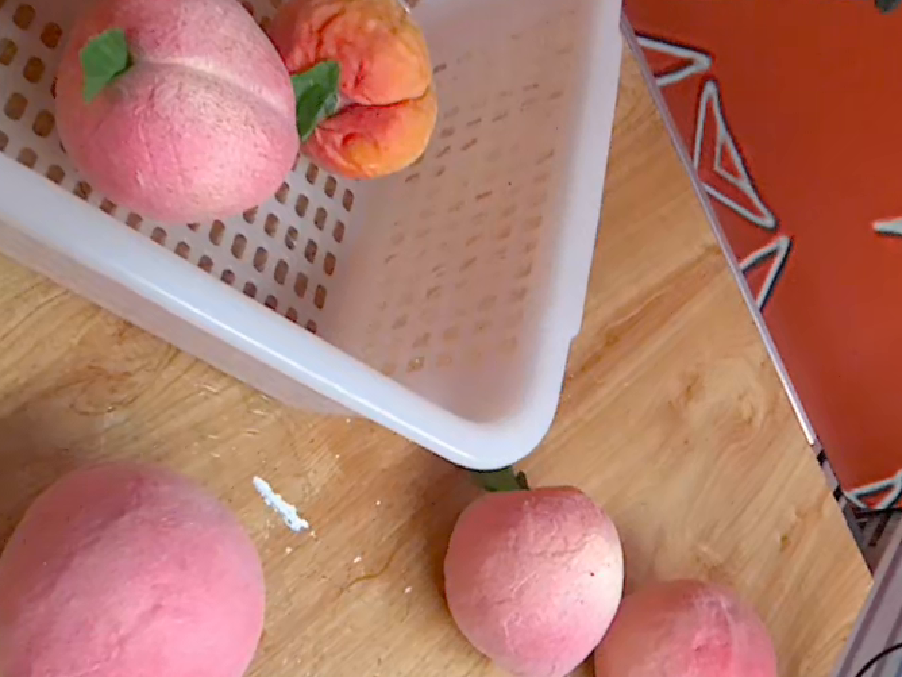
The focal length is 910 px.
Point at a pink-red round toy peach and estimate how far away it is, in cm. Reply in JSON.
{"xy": [532, 550], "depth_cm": 35.2}
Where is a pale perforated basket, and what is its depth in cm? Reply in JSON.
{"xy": [388, 303], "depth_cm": 36.9}
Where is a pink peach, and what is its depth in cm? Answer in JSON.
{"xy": [127, 595], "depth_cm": 23.8}
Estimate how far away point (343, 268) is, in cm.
38.4
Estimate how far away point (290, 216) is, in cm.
37.2
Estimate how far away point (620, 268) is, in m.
0.526
